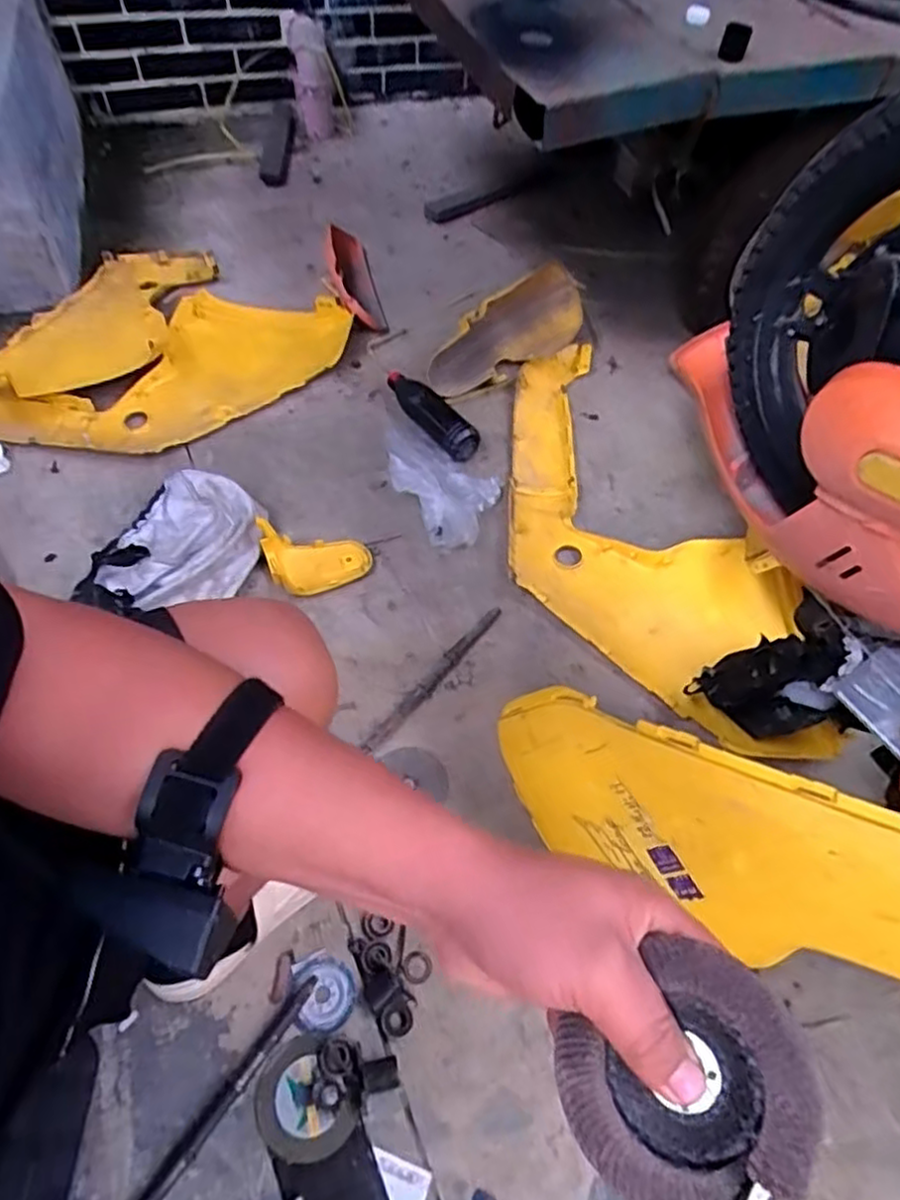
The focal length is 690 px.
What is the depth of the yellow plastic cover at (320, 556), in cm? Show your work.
Edges: (259, 539), (373, 567)
Real size ~ 17.1 cm
Apparent size = sqrt((373 - 259)**2 + (567 - 539)**2) = 117 px
Distance = focal length * real size / apparent size = 690 * 17.1 / 117 = 100.8 cm
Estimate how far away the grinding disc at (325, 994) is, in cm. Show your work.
Edges: (325, 953), (325, 1035)
Real size ~ 8.6 cm
Apparent size = 1035 - 953 = 82 px
Distance = focal length * real size / apparent size = 690 * 8.6 / 82 = 72.4 cm
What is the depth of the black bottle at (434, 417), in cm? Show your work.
Edges: (389, 375), (475, 454)
Real size ~ 20.3 cm
Apparent size = sqrt((475 - 389)**2 + (454 - 375)**2) = 117 px
Distance = focal length * real size / apparent size = 690 * 20.3 / 117 = 119.7 cm
